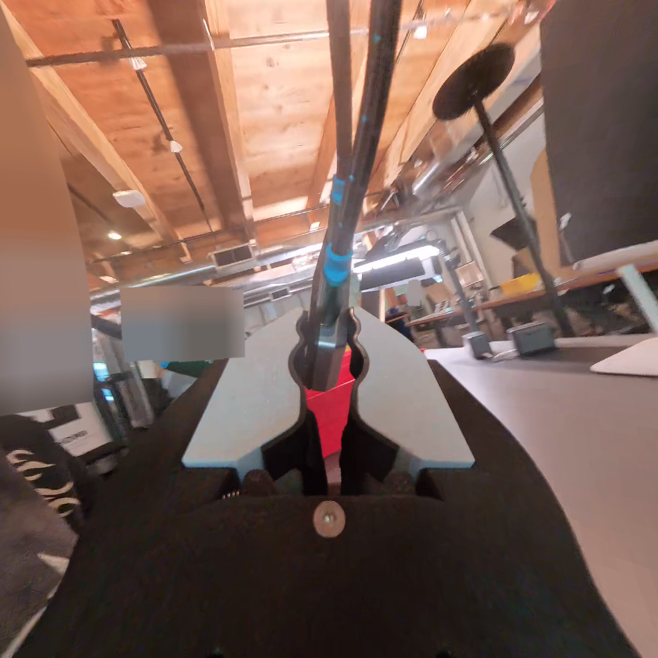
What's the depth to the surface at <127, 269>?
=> 486 centimetres
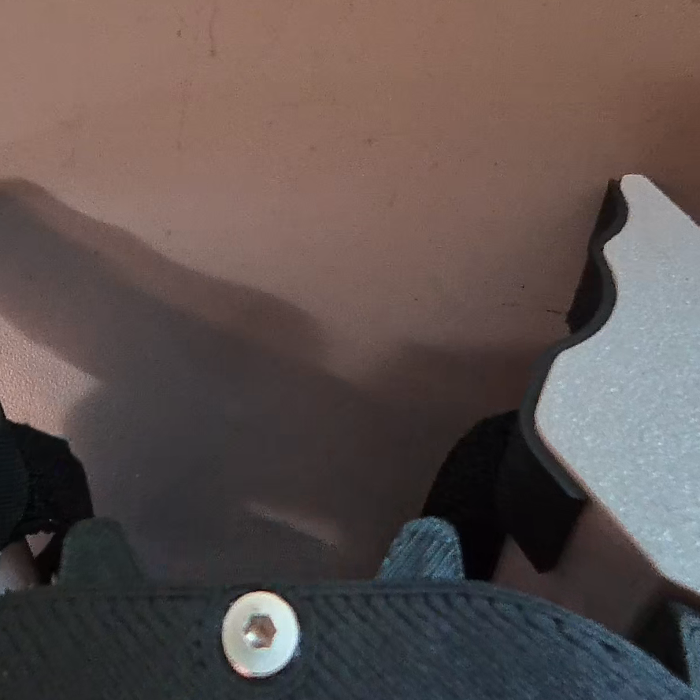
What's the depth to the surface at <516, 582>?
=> 14 centimetres
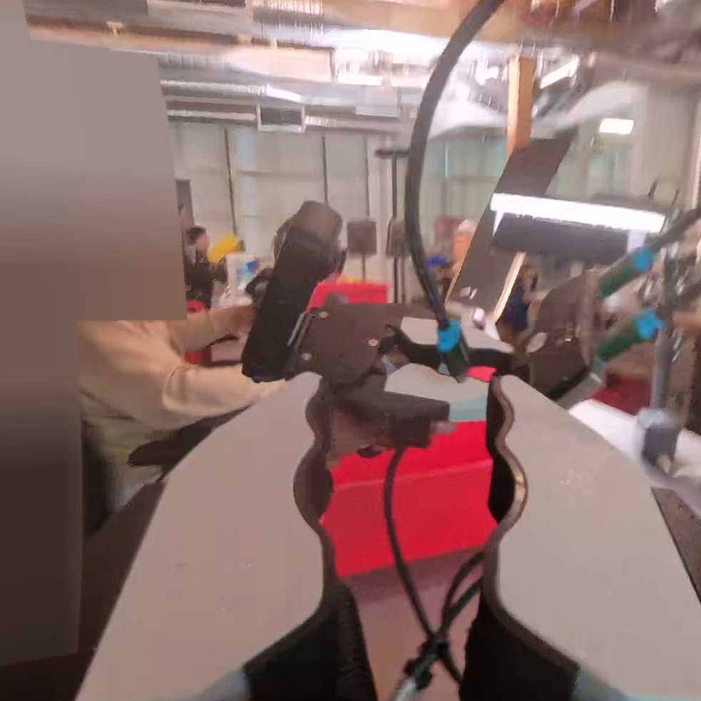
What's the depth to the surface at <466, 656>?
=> 41 centimetres
